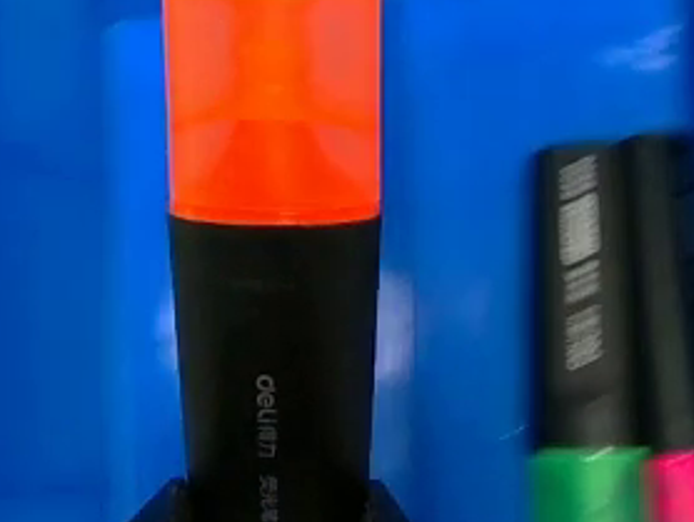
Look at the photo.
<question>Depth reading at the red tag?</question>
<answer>I don't see a red tag.</answer>
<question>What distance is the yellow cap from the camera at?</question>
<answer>This photo doesn't show any yellow cap.</answer>
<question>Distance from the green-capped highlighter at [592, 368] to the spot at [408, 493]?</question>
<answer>6.0 cm</answer>
